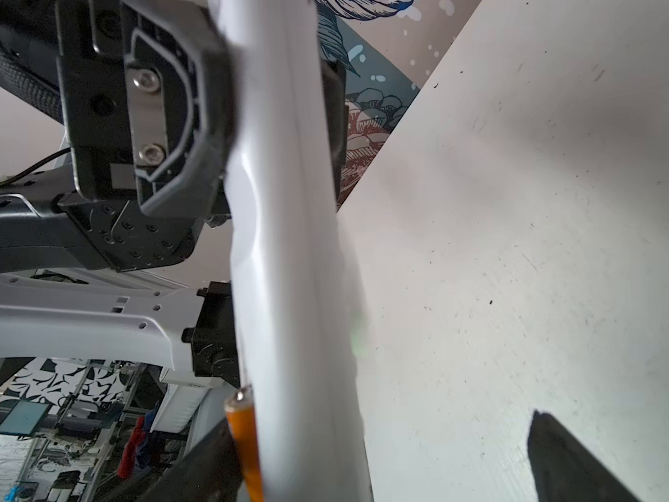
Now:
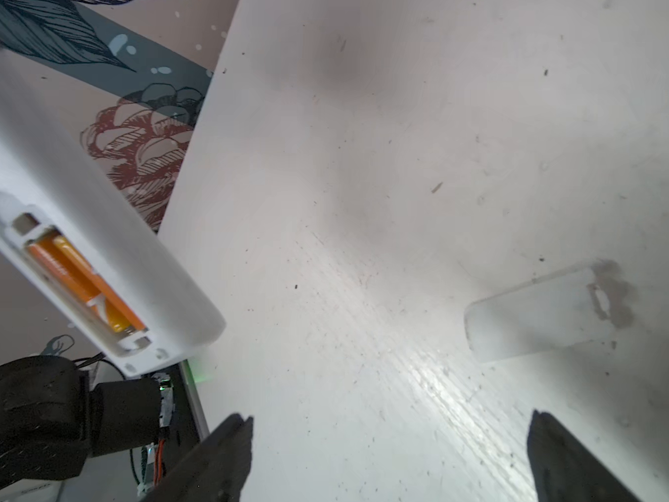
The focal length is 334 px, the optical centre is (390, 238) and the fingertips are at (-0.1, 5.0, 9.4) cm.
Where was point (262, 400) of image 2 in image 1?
[424, 399]
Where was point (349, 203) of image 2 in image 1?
[582, 236]
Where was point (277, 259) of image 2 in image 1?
[470, 269]
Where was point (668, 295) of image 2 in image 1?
out of view
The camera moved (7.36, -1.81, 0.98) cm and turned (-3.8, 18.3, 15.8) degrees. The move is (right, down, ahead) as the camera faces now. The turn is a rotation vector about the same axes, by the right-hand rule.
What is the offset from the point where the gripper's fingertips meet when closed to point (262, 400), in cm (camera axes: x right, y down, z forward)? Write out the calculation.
Same point in image 1: (424, 399)
Lens distortion: small
Without the rotation = (424, 399) rotated by (3.8, -18.3, -15.8) degrees = (357, 372)
Shift in x = 357 − 262 = 95 px
Pixels from centre = 357 − 390 = -33 px
Depth = (focal length × move right − pixels from centre × move ahead) / shift = (334 × 7.36 − (-33) × 0.98) / 95 = (2458.24 − (-32.34)) / 95 = 2490.58 / 95 = 26.2 cm
Right of the camera ≈ -10.0 cm
Down from the camera ≈ 11.9 cm
From the fingertips = (right, down, depth) − fingertips = (-10.0, 11.9, 26.2) − (-0.1, 5.0, 9.4) = (-9.9, 6.9, 16.8) cm
Between the fingers? no
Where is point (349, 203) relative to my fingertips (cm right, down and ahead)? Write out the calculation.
Same point in image 1: (582, 236)
Lens distortion: small
Without the rotation = (582, 236) rotated by (3.8, -18.3, -15.8) degrees = (451, 182)
Shift in x = 451 − 349 = 102 px
Pixels from centre = 451 − 390 = 61 px
Depth = (focal length × move right − pixels from centre × move ahead) / shift = (334 × 7.36 − 61 × 0.98) / 102 = (2458.24 − 59.78) / 102 = 2398.46 / 102 = 23.5 cm
Right of the camera = (x − centre x) × depth / focal length = (349 − 390) × 23.5 / 334 = -2.9 cm
Down from the camera = (y − centre y) × depth / focal length = (203 − 238) × 23.5 / 334 = -2.5 cm
From the fingertips = (right, down, depth) − fingertips = (-2.9, -2.5, 23.5) − (-0.1, 5.0, 9.4) = (-2.8, -7.5, 14.1) cm
Between the fingers? no
